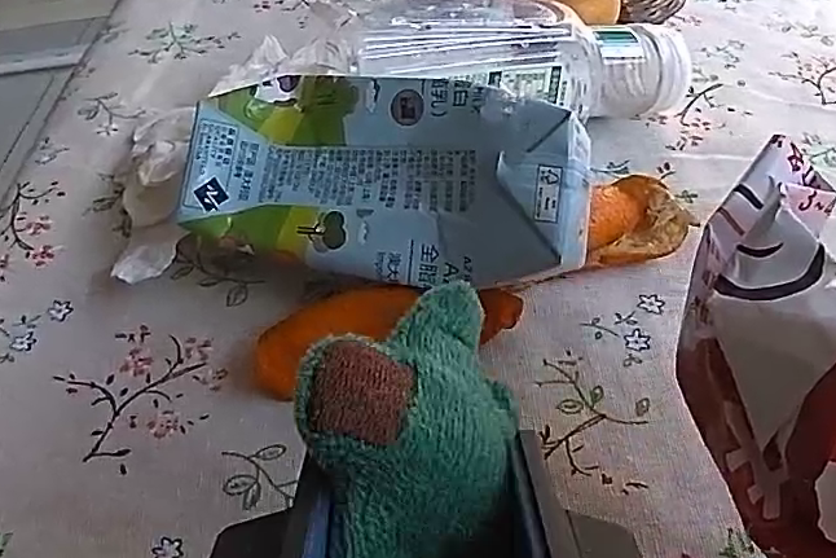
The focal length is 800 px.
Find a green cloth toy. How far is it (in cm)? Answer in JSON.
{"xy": [413, 491], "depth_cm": 10.4}
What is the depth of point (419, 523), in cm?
10.4
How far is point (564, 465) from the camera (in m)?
0.210
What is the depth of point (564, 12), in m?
0.294
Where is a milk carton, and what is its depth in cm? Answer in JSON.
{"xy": [381, 187], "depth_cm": 23.7}
